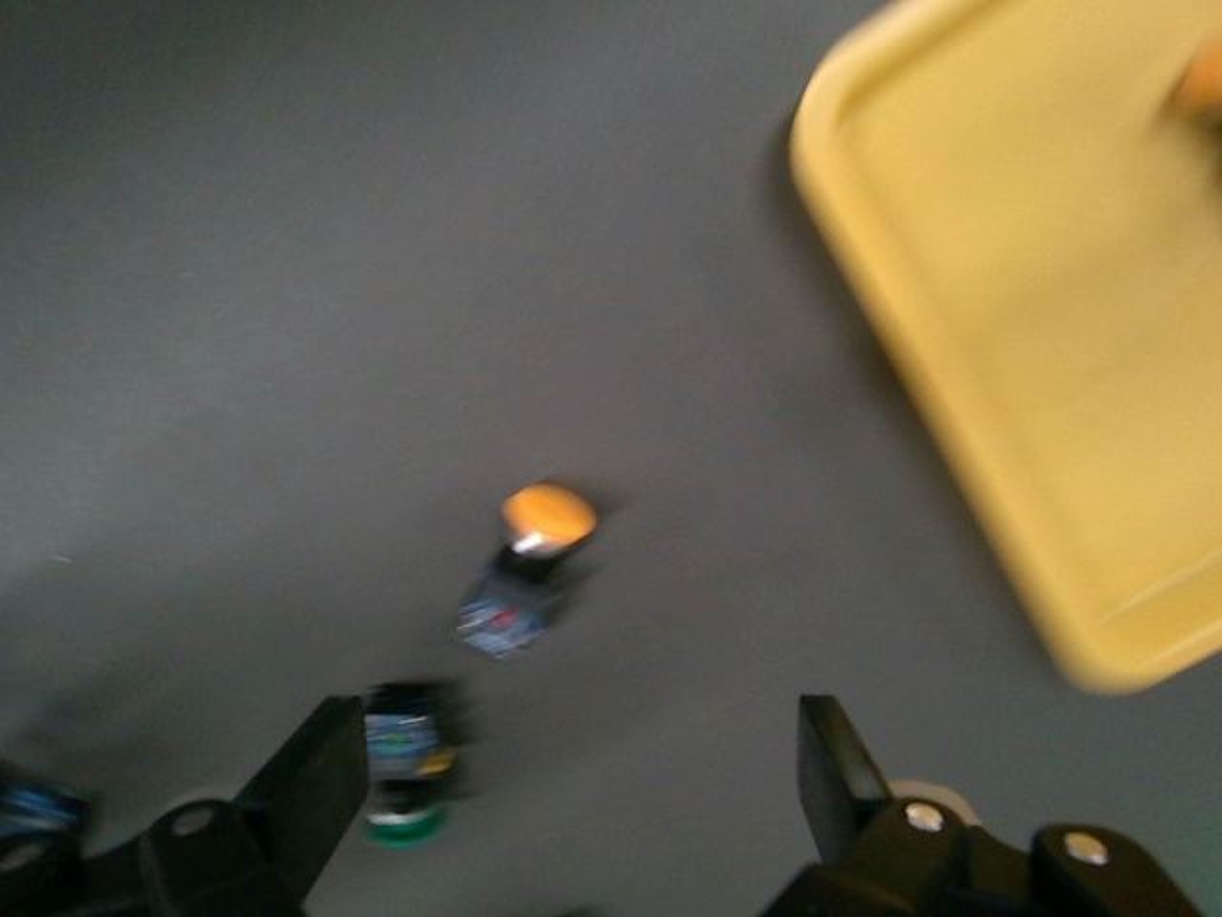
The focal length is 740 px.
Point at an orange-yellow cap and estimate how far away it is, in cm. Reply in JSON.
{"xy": [548, 516], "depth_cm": 34.9}
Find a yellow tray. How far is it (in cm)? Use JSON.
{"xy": [1003, 182], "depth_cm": 32.0}
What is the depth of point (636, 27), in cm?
30.6
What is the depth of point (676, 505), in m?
0.368
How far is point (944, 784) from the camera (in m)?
0.414
